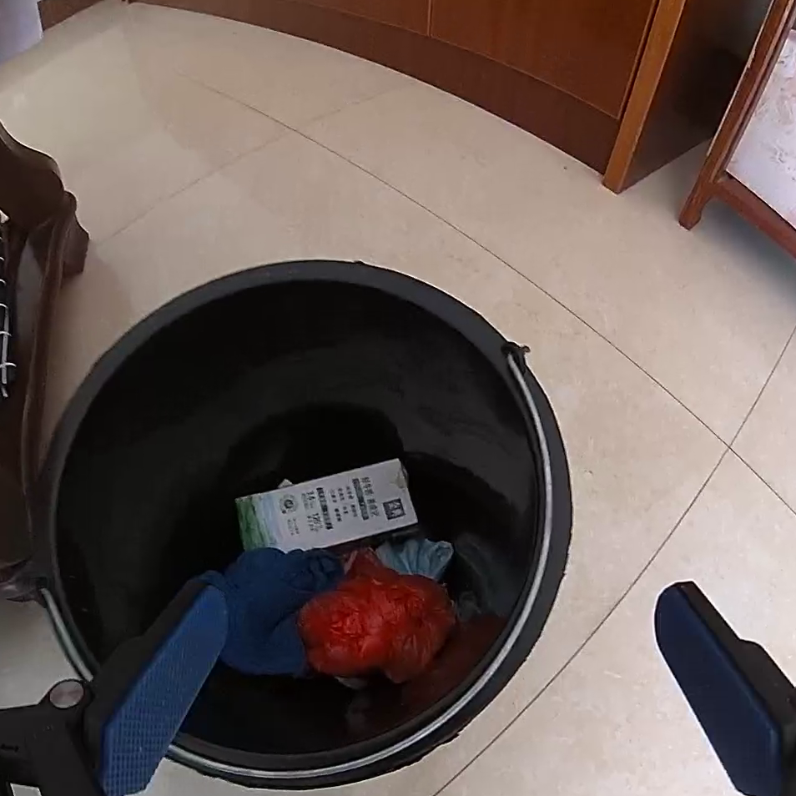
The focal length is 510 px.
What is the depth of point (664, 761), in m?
0.357
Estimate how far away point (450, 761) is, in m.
0.357
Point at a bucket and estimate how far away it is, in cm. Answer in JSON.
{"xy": [101, 395], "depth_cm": 21.6}
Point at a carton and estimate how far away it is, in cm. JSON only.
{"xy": [326, 512], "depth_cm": 36.5}
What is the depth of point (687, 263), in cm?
61.0
